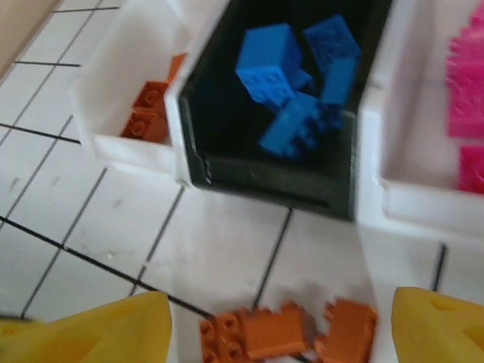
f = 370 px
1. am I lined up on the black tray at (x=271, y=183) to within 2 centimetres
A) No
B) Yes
A)
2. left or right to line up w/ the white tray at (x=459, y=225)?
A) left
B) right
B)
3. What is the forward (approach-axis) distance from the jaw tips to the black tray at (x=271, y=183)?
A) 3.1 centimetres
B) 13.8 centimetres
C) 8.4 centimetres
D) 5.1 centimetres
B)
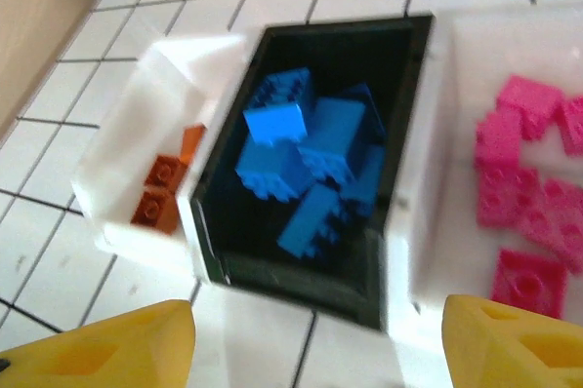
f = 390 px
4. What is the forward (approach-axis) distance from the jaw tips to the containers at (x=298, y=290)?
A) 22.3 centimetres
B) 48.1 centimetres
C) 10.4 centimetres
C)
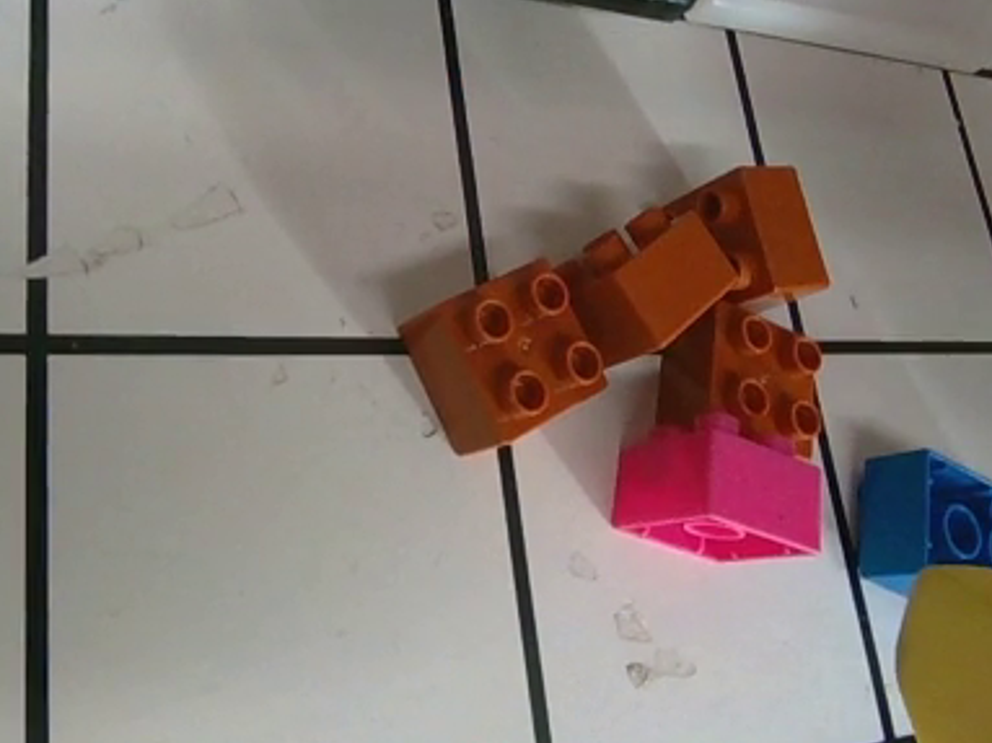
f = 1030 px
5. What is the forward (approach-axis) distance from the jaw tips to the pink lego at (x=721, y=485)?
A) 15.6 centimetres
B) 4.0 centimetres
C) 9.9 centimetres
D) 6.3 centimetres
C)
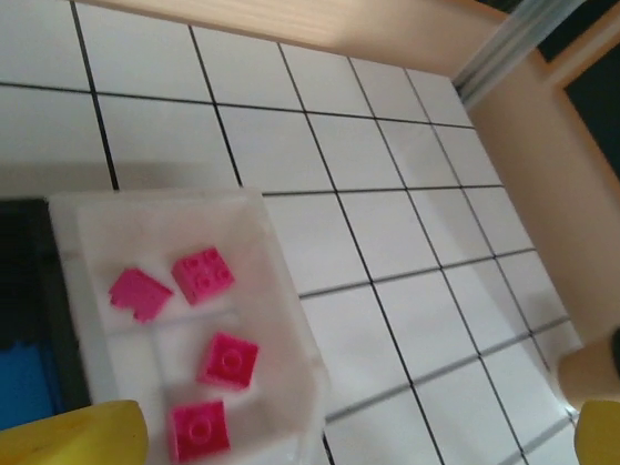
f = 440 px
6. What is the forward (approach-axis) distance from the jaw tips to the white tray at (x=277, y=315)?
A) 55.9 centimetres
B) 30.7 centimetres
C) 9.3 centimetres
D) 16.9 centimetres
D)
